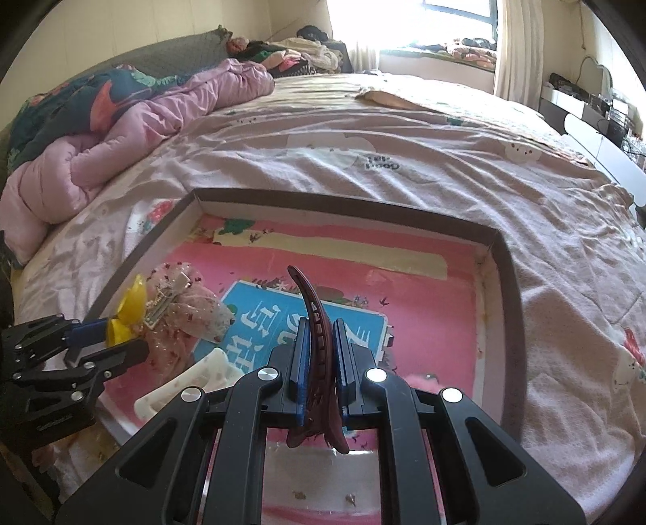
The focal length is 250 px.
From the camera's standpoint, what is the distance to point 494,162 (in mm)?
301

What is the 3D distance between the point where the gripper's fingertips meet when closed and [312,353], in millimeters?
24

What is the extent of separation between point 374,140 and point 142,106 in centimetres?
72.8

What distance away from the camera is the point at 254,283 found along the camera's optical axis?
19.1cm

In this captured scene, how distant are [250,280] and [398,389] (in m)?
0.151

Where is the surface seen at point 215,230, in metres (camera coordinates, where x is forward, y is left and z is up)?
(0.243, 0.110, 0.036)

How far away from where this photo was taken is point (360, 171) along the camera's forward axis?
0.292 metres

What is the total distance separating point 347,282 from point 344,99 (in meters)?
0.689

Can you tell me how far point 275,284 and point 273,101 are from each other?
2.748ft

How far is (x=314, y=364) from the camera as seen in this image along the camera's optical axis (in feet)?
0.338

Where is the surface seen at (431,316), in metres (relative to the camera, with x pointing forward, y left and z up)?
(0.158, -0.077, -0.036)

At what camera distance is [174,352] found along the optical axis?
14.0 centimetres

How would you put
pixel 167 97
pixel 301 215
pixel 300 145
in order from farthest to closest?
pixel 167 97 > pixel 300 145 > pixel 301 215

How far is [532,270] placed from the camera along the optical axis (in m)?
0.151

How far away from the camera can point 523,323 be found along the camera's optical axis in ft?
0.348

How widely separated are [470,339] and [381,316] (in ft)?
0.219

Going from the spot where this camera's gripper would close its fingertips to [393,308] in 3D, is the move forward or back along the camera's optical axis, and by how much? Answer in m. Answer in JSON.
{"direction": "forward", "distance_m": 0.037}

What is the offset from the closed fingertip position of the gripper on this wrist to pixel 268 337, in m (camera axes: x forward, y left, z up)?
(0.028, 0.036, -0.011)

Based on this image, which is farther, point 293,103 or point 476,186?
point 293,103

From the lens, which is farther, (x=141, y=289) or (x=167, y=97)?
(x=167, y=97)

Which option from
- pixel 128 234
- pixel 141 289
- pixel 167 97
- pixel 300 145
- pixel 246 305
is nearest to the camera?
pixel 141 289

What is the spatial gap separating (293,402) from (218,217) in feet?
0.766

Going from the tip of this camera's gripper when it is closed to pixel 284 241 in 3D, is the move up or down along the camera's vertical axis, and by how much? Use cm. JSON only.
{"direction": "up", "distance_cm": 5.7}

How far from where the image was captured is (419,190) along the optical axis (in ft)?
0.848

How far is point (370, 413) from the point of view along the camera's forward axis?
0.065 meters

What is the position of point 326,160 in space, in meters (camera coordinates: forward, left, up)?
(0.323, -0.008, 0.145)

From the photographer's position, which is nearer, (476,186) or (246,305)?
(246,305)
